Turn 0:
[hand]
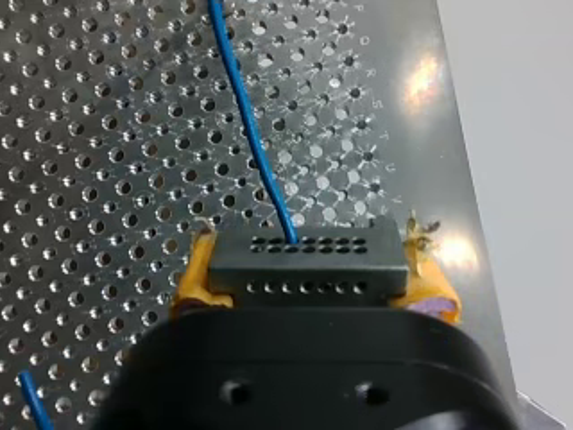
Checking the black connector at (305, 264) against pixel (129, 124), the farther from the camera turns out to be pixel (129, 124).
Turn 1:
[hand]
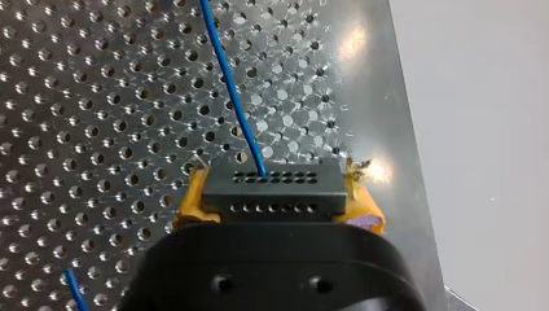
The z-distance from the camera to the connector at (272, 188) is 113 mm.
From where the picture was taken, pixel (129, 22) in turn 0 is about 335 mm away.
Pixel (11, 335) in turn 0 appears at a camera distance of 328 mm.
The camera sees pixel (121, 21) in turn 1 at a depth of 281 mm.
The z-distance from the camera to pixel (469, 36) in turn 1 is 313 mm.
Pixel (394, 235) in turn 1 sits 299 mm from the camera.
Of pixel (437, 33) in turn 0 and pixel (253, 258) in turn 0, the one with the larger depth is pixel (437, 33) in turn 0.
